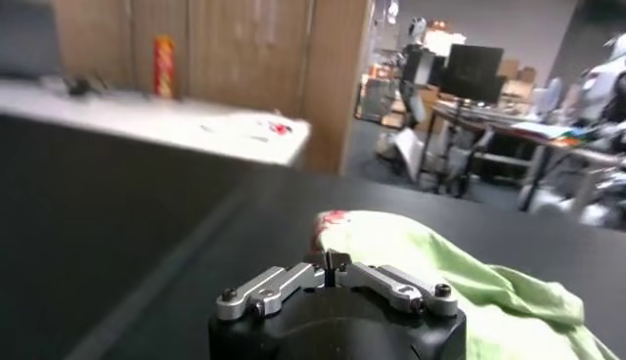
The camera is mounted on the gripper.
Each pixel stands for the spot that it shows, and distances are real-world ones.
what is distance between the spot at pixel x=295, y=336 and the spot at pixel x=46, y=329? 218mm
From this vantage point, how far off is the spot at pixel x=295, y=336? 136mm
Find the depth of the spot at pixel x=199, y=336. 251mm
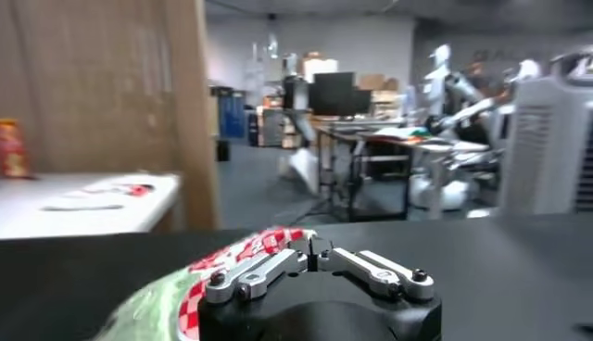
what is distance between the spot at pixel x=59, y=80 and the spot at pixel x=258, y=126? 5691mm
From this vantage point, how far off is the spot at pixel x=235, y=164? 4945mm
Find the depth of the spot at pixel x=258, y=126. 6844mm
